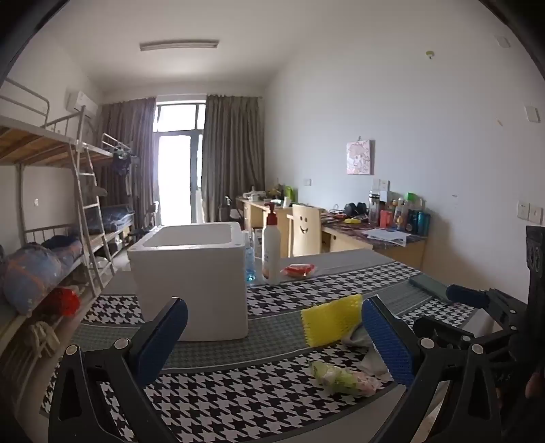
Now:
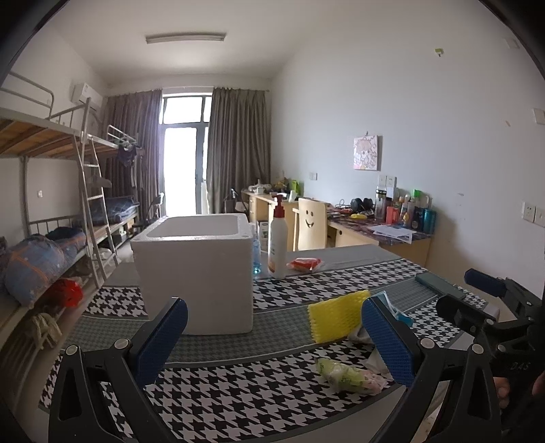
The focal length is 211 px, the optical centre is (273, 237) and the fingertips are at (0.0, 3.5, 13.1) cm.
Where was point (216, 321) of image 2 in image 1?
[212, 328]
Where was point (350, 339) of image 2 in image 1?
[343, 342]
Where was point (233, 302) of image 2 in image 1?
[228, 307]
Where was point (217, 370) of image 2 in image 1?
[213, 375]
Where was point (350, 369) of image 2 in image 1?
[344, 371]
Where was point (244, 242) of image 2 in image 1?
[237, 250]
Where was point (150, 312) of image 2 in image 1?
[147, 319]
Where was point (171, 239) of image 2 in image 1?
[167, 248]
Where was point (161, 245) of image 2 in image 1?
[157, 254]
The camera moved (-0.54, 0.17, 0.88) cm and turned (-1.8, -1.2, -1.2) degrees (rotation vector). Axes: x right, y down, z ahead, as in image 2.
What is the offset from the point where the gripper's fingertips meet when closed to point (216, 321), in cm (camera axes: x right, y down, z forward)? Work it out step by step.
Match in image 1: (212, 328)
Lens distortion: too large to triangulate
Depth by eye ≈ 29.3 cm
Right of the camera ≈ -8.7 cm
Down from the camera ≈ 12.8 cm
From the fingertips = (right, down, depth) - fingertips = (-8.7, 12.8, 29.3) - (0.0, 3.5, 13.1) = (-8.7, 9.3, 16.2) cm
If I closed now, would that point be between the fingertips? no
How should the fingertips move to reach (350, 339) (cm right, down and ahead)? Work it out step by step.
Match in image 1: (343, 342)
Lens distortion: too large to triangulate
Depth by eye ≈ 28.4 cm
Right of the camera ≈ 11.9 cm
Down from the camera ≈ 15.9 cm
From the fingertips = (right, down, depth) - fingertips = (11.9, 15.9, 28.4) - (0.0, 3.5, 13.1) = (11.9, 12.4, 15.3) cm
If I closed now, would that point be between the fingertips? no
